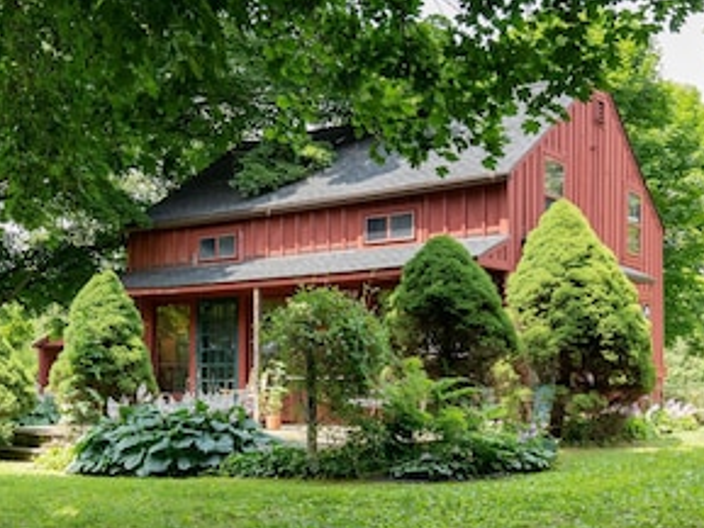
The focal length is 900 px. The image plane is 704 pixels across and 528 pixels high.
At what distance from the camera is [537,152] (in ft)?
63.1

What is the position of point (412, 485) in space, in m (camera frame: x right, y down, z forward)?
(0.75, 2.76, 11.23)

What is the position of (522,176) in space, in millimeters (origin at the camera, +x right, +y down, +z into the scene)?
(3483, -1795, 18786)

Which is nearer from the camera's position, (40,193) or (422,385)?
(40,193)

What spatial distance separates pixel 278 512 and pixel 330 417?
3.56 meters

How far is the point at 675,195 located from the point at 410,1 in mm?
25380

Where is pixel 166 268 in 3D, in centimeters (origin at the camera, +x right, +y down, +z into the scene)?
(-474, 13, 2281)

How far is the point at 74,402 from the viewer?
52.4 feet

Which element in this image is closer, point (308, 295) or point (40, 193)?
point (40, 193)

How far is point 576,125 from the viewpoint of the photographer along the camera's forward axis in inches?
825

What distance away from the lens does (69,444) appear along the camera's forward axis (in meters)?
15.2

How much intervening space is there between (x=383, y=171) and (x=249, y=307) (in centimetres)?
455

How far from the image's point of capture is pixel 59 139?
675 centimetres

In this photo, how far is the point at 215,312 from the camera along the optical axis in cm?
2175

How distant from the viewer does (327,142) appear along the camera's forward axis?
74.9 feet

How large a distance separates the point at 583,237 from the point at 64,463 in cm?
987

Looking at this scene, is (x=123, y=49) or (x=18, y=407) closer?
(x=123, y=49)

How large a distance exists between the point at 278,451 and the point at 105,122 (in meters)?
6.94

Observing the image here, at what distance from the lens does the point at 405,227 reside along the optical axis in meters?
19.1

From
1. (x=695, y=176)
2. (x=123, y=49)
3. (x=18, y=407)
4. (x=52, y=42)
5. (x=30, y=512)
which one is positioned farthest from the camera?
(x=695, y=176)

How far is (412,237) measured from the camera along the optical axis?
62.3ft

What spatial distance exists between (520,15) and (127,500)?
6.86m

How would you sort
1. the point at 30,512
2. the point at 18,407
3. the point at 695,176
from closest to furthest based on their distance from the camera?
the point at 30,512 → the point at 18,407 → the point at 695,176
